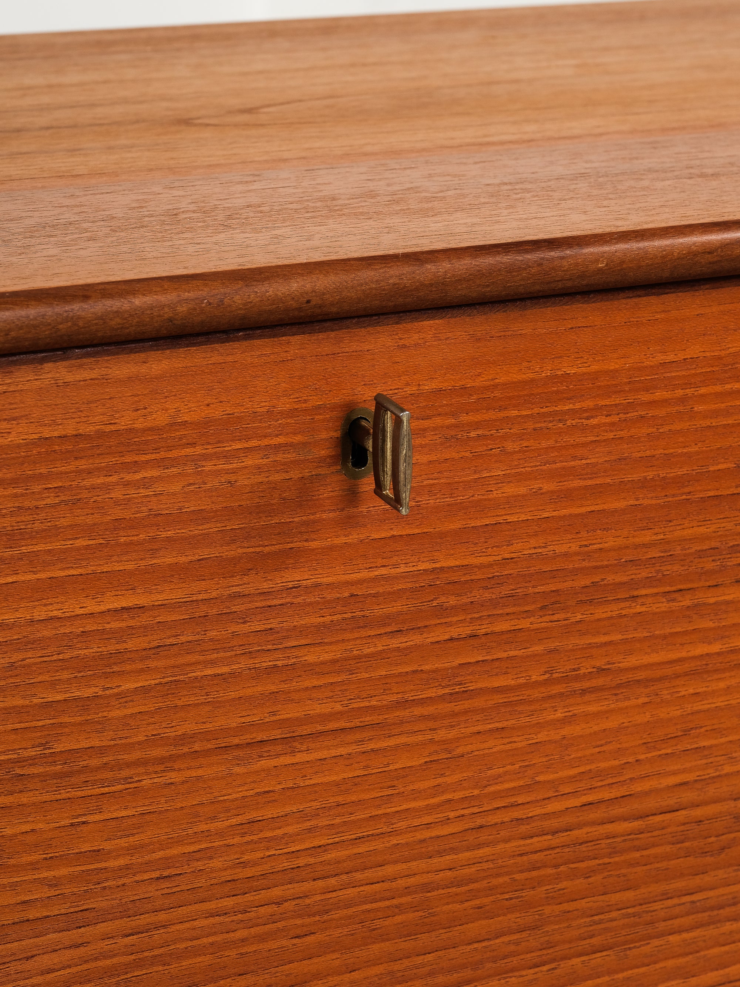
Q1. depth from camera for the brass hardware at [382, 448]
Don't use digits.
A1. Fifteen inches

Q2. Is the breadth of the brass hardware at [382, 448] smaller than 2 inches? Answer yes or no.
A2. Yes

